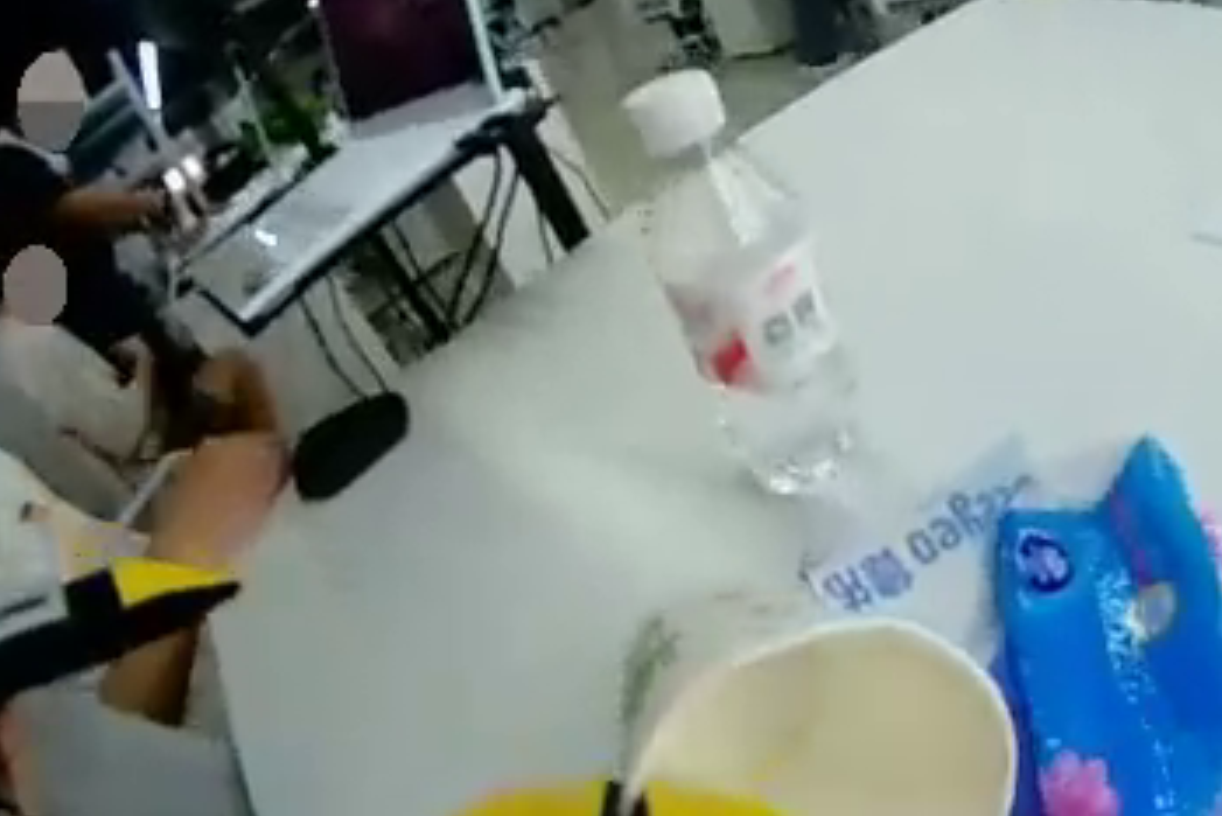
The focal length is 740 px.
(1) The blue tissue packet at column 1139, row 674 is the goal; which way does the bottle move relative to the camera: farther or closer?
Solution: closer
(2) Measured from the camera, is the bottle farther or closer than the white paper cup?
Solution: farther
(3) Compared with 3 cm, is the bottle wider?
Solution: yes
